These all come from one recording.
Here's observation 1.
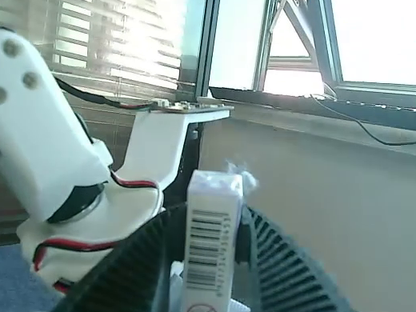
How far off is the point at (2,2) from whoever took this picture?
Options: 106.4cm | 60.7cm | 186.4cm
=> 60.7cm
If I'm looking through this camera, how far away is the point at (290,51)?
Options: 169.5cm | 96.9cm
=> 96.9cm
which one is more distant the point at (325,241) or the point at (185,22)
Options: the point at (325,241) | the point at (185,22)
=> the point at (185,22)
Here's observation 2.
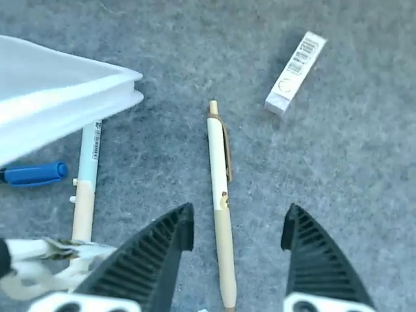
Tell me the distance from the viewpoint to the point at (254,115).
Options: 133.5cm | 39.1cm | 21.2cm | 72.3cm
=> 21.2cm
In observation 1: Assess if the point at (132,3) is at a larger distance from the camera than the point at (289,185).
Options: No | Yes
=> Yes
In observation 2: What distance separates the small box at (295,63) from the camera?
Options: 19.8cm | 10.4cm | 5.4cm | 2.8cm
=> 19.8cm
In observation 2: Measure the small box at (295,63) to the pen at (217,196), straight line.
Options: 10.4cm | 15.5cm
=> 10.4cm
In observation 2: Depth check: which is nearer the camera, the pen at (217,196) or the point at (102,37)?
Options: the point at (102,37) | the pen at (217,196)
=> the pen at (217,196)
